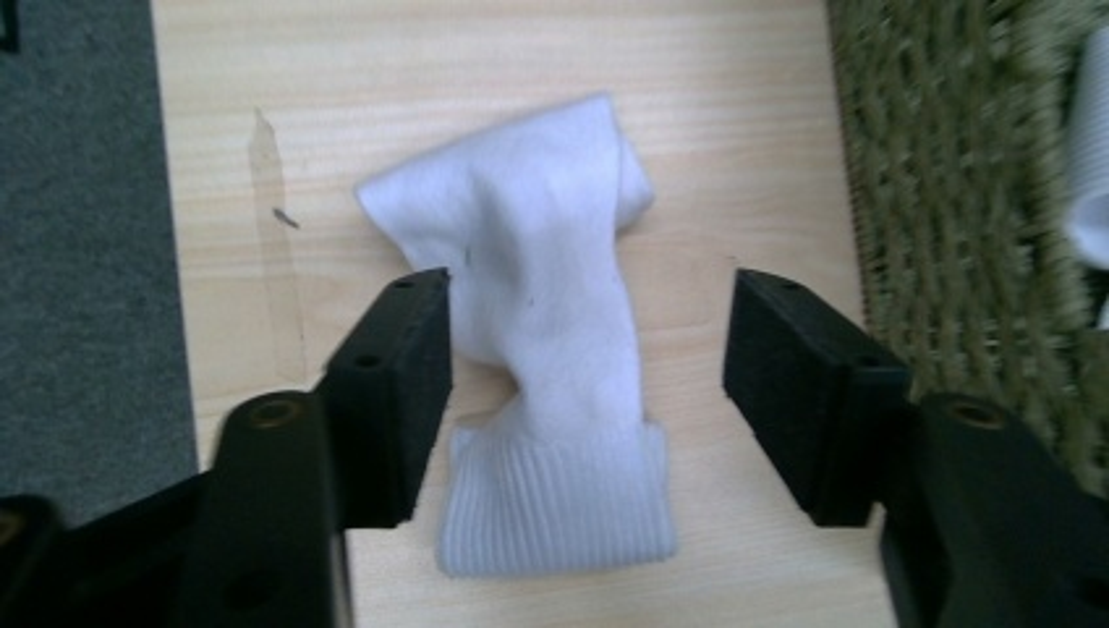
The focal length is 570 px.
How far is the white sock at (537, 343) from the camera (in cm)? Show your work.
Real span ≈ 13.5 cm
Edge pixels: (490, 129), (588, 568)
Apparent span = √((588 - 490)² + (568 - 129)²) = 450 px
Distance = focal length · real span / apparent span = 570 · 13.5 / 450 = 17.1 cm
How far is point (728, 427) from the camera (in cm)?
20.2
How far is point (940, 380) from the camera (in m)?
0.174
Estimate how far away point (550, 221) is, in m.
0.166
